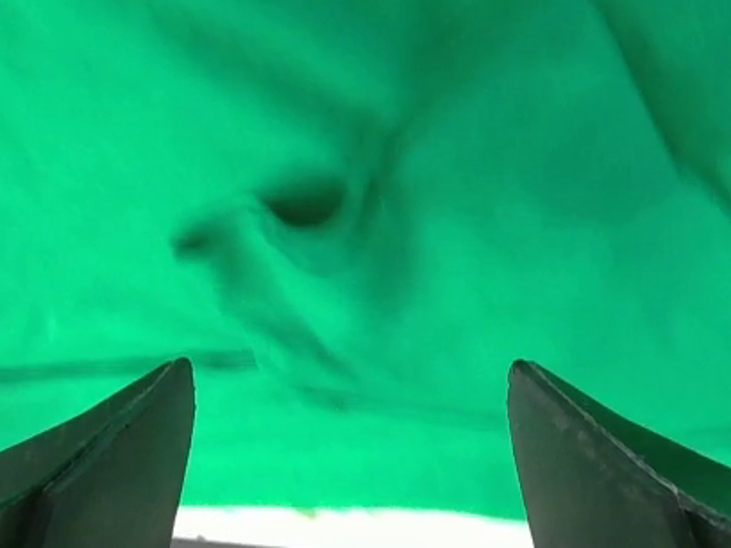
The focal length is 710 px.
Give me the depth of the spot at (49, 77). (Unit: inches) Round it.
approx. 8 in
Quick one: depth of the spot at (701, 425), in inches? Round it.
approx. 9 in
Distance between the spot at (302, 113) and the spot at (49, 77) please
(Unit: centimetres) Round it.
approx. 8 cm
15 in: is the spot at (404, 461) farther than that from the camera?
no
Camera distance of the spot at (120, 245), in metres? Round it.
approx. 0.24 m
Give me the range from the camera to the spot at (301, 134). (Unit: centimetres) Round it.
approx. 19 cm
